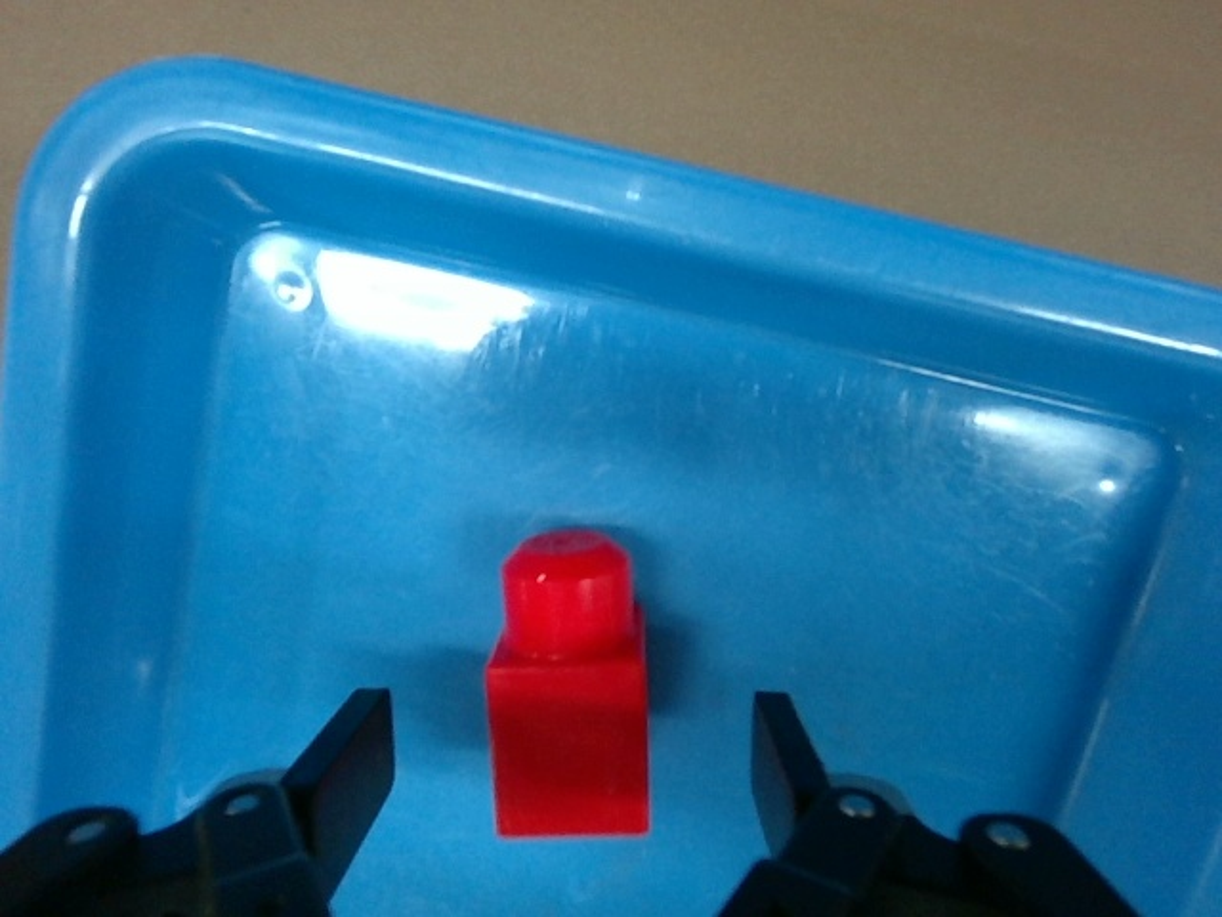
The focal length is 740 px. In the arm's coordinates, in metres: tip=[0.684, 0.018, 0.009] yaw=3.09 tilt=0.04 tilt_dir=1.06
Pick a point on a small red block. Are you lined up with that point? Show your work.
Small red block: at (568, 669)
Going straight down, the gripper lands at: (570, 746)
Offset right in the image ≈ 0.002 m
Offset up in the image ≈ 0.026 m
Image right, in the arm's axes = (cos(yaw), sin(yaw)) = (cos(3.09), sin(3.09)) = (-0.999, 0.052)
Image up, in the arm's axes = (-sin(yaw), cos(yaw)) = (-0.052, -0.999)
Move = offset right × image right + offset up × image up = 0.002 × (-0.999, 0.052) + 0.026 × (-0.052, -0.999) = (-0.003, -0.026) m
Target = tip + move = (0.684, 0.018) + (-0.003, -0.026) = (0.681, -0.008) m
Distance to move = √((-0.003)² + (-0.026)²) = 0.026 m
Lined up (within 0.02 m)? 0.026 ≥ 0.02, so no
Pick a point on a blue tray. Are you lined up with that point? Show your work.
Blue tray: at (896, 461)
Going straight down, the gripper lands at: (570, 746)
Offset right in the image ≈ 0.073 m
Offset up in the image ≈ 0.061 m
Image right, in the arm's axes = (cos(yaw), sin(yaw)) = (cos(3.09), sin(3.09)) = (-0.999, 0.052)
Image up, in the arm's axes = (-sin(yaw), cos(yaw)) = (-0.052, -0.999)
Move = offset right × image right + offset up × image up = 0.073 × (-0.999, 0.052) + 0.061 × (-0.052, -0.999) = (-0.076, -0.057) m
Target = tip + move = (0.684, 0.018) + (-0.076, -0.057) = (0.608, -0.039) m
Distance to move = √((-0.076)² + (-0.057)²) = 0.095 m
Lined up (within 0.02 m)? 0.095 ≥ 0.02, so no
